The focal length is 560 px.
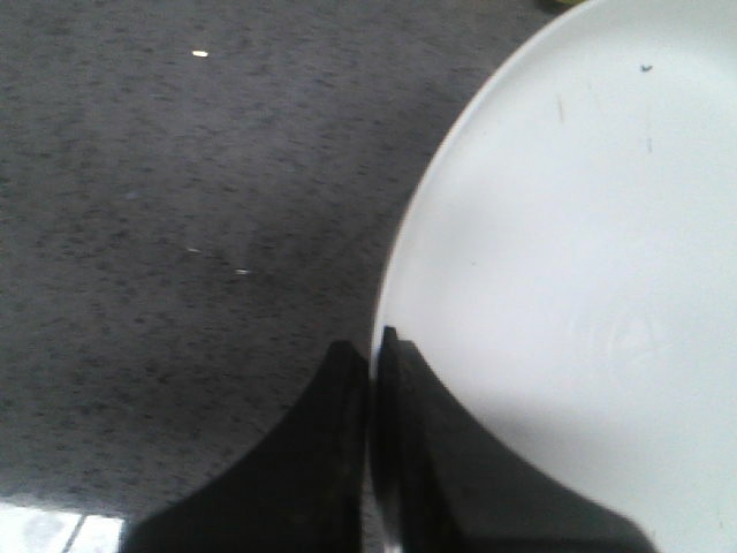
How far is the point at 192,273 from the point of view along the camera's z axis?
245mm

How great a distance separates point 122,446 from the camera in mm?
222

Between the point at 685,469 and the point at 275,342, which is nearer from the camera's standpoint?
the point at 685,469

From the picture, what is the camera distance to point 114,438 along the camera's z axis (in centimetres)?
22.2

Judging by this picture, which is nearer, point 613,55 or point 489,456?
point 489,456

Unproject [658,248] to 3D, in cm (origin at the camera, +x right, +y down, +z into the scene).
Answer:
(8.5, -0.1, 16.8)

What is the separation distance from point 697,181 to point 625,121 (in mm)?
30

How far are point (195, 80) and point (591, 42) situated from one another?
0.182m

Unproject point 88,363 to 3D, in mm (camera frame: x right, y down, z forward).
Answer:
(-112, 45, 226)

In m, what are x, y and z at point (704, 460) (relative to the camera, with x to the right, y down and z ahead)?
(0.101, 0.063, 0.172)

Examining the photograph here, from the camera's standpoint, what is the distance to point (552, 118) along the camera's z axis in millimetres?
157

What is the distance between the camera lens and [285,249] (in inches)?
10.23

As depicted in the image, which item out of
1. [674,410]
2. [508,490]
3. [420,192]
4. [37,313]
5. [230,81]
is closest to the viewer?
[508,490]

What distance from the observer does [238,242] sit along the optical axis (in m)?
0.254

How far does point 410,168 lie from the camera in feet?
0.948

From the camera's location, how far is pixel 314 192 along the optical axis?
0.889 feet

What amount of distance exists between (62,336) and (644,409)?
211 mm

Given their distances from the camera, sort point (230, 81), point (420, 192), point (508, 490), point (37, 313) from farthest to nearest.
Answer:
point (230, 81), point (37, 313), point (420, 192), point (508, 490)

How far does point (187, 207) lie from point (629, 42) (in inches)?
7.22

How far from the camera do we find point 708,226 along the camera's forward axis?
17.2 centimetres

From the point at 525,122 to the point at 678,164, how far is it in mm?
52

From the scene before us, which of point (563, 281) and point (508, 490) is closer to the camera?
point (508, 490)

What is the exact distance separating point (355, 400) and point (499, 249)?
0.238ft
